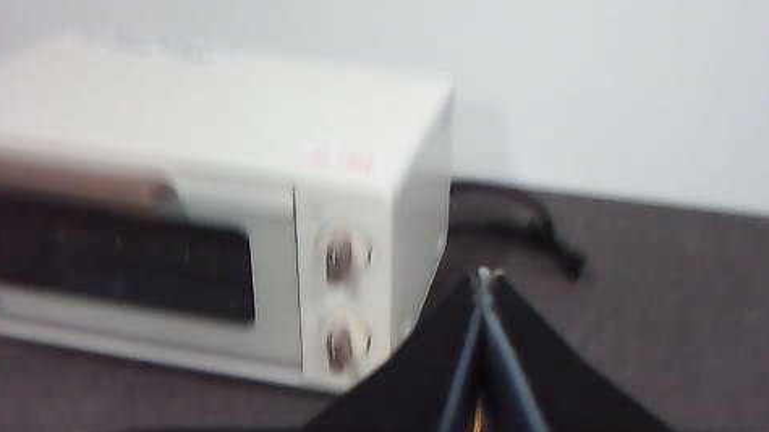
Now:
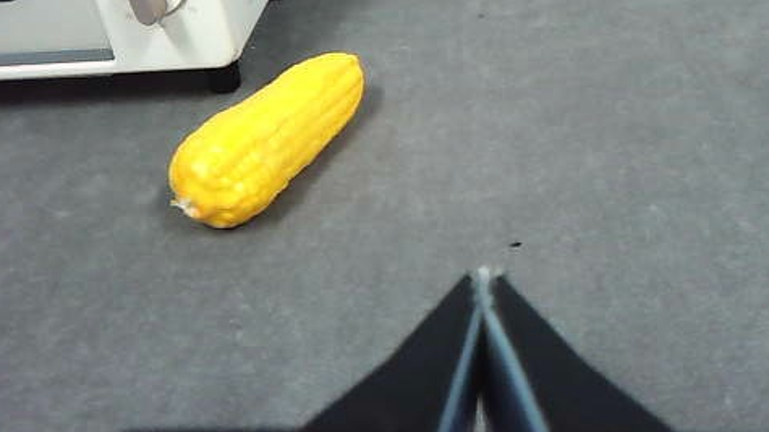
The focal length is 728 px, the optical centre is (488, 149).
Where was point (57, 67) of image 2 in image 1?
[261, 371]
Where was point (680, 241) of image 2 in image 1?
out of view
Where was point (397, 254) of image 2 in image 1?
out of view
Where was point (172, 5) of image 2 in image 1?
[355, 358]
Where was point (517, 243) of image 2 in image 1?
out of view
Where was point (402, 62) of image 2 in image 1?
hidden
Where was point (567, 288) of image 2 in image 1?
out of view
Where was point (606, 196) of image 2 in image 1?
out of view
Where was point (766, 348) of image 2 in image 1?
out of view
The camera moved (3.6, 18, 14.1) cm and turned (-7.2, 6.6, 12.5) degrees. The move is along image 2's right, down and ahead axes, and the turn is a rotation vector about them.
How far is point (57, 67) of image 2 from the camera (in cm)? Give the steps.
Same point in image 1: (261, 371)
Lens distortion: small
Without the rotation = (261, 371) rotated by (7.2, -6.6, -12.5) degrees = (220, 334)
Parallax in y = 334 - 67 = 267 px
Pixels from centre = 334 - 149 = 185 px
Depth = (focal length * move down - pixels from centre * move ahead) / parallax = (728 * 18 - 185 * 14.1) / 267 = (13104 - 2608.5) / 267 = 10495.5 / 267 = 39.3 cm
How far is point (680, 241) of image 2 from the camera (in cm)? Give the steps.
Same point in image 1: out of view, so can't triangulate
Depth by eye ~ 31.3 cm
